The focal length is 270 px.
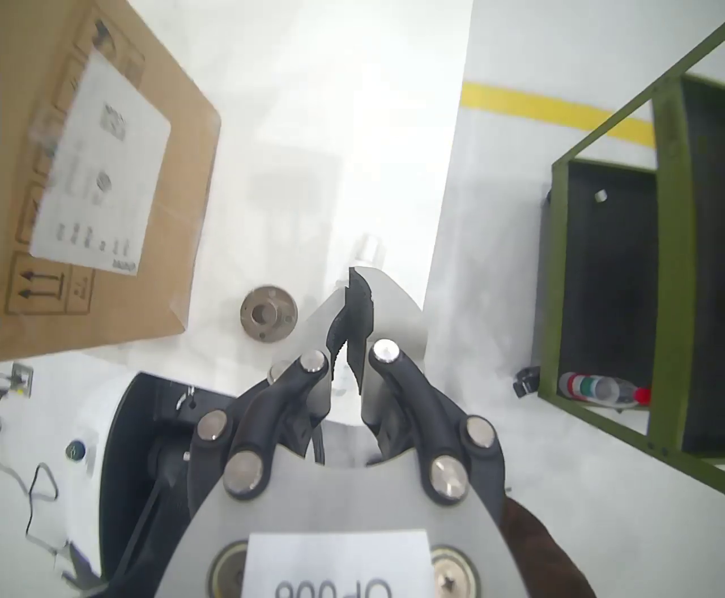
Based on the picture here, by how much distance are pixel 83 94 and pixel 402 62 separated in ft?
0.909

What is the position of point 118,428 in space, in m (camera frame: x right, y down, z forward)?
(-0.506, 0.301, 0.576)

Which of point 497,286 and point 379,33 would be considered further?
point 497,286

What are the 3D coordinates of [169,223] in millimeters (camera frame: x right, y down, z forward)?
(-162, -62, 242)

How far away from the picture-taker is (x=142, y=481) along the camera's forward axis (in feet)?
2.033

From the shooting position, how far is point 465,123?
0.896 meters

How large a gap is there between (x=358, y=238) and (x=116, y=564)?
87.4 centimetres

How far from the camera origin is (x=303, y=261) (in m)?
0.274

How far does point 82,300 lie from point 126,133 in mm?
121

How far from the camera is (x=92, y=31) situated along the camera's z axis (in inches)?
5.64

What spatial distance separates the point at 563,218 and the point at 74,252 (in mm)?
970

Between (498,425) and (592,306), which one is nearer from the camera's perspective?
(592,306)

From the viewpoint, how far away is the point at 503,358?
823 mm

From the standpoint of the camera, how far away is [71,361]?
0.595m

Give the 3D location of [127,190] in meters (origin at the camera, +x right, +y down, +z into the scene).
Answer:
(-0.164, -0.076, 0.195)

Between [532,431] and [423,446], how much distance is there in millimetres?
995

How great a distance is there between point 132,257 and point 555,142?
47.26 inches

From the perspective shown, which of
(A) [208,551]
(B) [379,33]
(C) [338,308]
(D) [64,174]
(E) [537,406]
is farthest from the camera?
(E) [537,406]

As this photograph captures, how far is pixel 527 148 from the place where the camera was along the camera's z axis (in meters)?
0.871

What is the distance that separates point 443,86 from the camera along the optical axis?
26.6 centimetres

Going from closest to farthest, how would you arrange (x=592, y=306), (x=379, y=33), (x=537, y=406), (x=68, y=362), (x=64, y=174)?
(x=64, y=174), (x=379, y=33), (x=68, y=362), (x=592, y=306), (x=537, y=406)

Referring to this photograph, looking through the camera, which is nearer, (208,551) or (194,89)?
(208,551)

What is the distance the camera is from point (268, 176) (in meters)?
0.281
